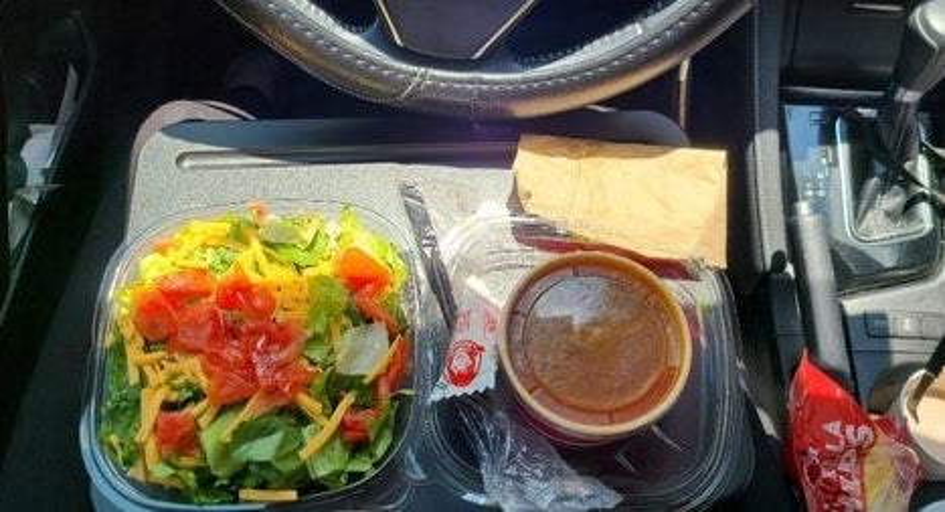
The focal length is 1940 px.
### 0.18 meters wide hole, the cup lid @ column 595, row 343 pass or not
yes

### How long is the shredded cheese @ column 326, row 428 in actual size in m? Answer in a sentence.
Lengthwise, the shredded cheese @ column 326, row 428 comes in at around 0.042 meters.

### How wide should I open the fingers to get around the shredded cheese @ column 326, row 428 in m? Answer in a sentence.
The shredded cheese @ column 326, row 428 measures 0.005 meters across.

